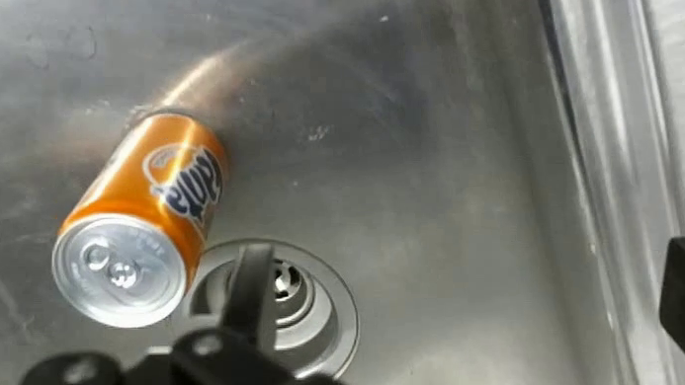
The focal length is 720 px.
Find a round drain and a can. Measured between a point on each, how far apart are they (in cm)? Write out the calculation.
Round drain: pixel (301, 314), depth ≈ 44.8 cm
Can: pixel (143, 202), depth ≈ 28.7 cm
Offset in the image plane ≈ 9.2 cm
Depth offset = 44.8 − 28.7 = 16.1 cm
Total distance = √(offset in the image plane² + depth offset²) = √(9.2² + 16.1²) = 18.5 cm
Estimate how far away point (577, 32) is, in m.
0.217
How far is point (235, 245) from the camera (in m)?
0.405
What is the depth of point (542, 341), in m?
0.416
